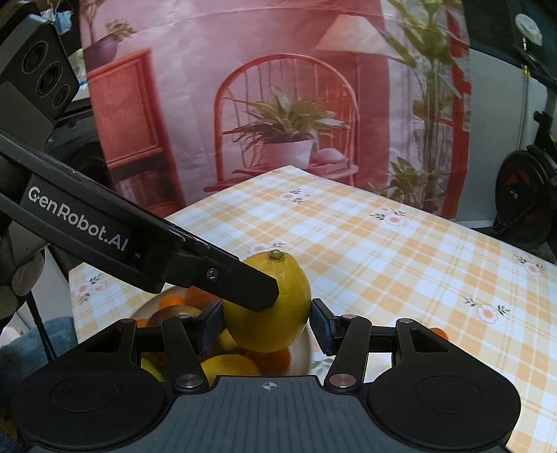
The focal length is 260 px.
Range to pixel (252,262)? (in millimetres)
about 131 mm

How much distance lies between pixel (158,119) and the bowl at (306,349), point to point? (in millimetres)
about 651 mm

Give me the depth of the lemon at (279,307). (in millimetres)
about 122 mm

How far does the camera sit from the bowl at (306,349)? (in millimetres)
about 204 mm

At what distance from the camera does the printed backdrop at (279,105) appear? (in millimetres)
about 618 mm

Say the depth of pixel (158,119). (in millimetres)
about 587 mm

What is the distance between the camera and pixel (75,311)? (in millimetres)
about 297 mm

